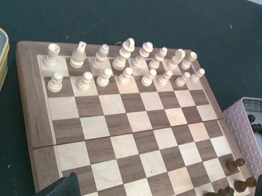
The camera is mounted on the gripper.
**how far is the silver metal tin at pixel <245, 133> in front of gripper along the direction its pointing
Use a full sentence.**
Only counting the approach direction, the silver metal tin at pixel <245, 133> is forward of the fingertip plane by 0.287 meters.

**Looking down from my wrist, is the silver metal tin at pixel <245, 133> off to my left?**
No.

